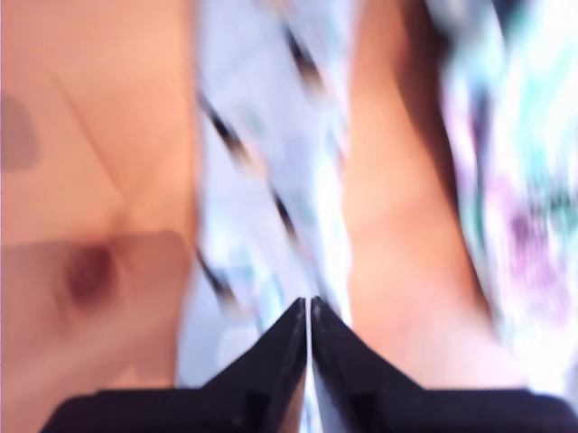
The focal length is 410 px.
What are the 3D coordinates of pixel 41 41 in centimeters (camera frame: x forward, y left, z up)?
(12.9, 8.0, 5.7)

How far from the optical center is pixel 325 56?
163 mm

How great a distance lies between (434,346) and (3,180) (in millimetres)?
208

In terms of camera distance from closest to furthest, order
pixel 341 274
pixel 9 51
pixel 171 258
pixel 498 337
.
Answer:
1. pixel 9 51
2. pixel 171 258
3. pixel 341 274
4. pixel 498 337

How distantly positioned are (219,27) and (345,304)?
0.129 metres

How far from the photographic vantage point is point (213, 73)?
149 millimetres

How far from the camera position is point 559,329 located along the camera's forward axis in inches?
9.35

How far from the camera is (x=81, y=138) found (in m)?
0.139

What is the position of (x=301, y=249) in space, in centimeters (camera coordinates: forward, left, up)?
(16.9, -0.2, -1.2)

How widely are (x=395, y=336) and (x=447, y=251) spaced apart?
0.051 m

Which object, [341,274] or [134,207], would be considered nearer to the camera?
[134,207]

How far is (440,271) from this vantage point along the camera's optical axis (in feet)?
0.691

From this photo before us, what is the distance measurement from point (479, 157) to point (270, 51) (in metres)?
0.104

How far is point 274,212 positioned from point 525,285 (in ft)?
0.462

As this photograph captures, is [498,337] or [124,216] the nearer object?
[124,216]

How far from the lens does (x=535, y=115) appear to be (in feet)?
0.593

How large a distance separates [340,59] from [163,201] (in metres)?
0.090

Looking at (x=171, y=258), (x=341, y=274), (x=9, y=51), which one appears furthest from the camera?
(x=341, y=274)

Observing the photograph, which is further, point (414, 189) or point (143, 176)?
point (414, 189)

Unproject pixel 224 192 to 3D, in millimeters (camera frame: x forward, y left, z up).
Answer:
(160, 28, 11)

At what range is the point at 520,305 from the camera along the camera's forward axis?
0.702 ft

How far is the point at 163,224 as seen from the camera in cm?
15.5

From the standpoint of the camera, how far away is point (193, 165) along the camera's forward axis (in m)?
0.154
